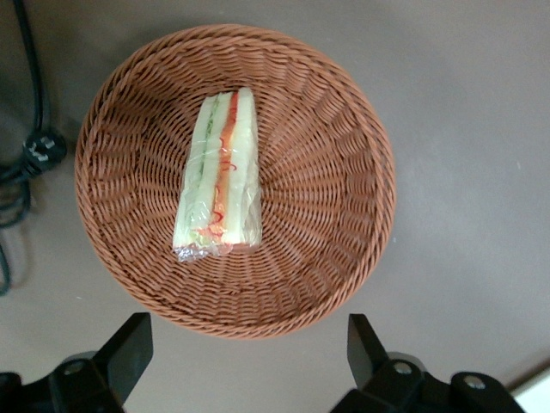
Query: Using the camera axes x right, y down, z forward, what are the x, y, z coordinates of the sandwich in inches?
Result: [-1.7, -1.0, 9.9]
